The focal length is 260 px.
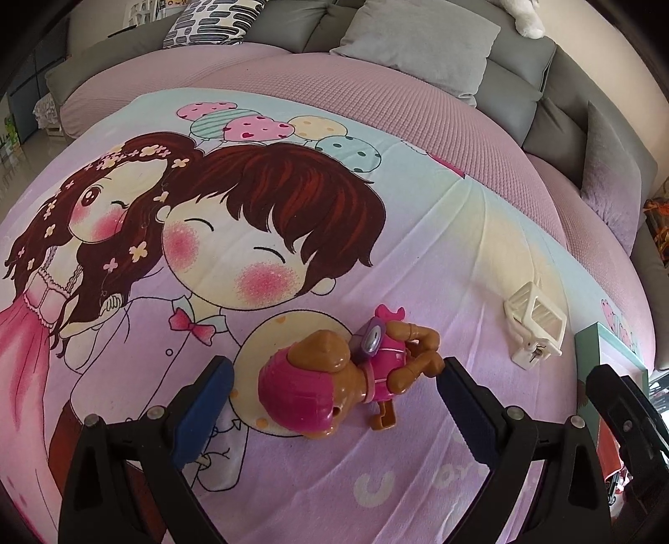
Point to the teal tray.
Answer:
(606,335)

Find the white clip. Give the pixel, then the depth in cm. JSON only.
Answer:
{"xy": [535, 327], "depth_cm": 12.8}

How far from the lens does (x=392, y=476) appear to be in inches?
3.85

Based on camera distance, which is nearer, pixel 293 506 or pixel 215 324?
pixel 293 506

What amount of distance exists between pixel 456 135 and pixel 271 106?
27.1 centimetres

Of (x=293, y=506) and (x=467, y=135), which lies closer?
(x=293, y=506)

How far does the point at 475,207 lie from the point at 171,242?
24.6cm

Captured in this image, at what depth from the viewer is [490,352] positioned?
13.9 centimetres

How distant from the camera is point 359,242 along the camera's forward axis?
0.151 meters

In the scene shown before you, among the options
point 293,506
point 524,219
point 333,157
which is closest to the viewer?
point 293,506

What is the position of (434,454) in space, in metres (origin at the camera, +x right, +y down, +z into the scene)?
(0.052, 0.086, 0.105)

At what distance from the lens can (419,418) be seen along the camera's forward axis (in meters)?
0.113

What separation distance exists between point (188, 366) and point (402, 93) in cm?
49.6

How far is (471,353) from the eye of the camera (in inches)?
5.32

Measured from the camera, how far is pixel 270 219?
144 mm

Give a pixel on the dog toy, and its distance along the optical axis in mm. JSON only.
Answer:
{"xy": [347, 381], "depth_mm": 89}

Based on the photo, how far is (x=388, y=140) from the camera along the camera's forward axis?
23.3cm

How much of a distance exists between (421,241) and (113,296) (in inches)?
7.66

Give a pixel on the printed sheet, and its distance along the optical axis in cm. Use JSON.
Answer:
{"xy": [418, 260], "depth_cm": 15.6}

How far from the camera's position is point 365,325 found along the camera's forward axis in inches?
5.04

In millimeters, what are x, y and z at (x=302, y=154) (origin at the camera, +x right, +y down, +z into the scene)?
(-24, -104, 181)
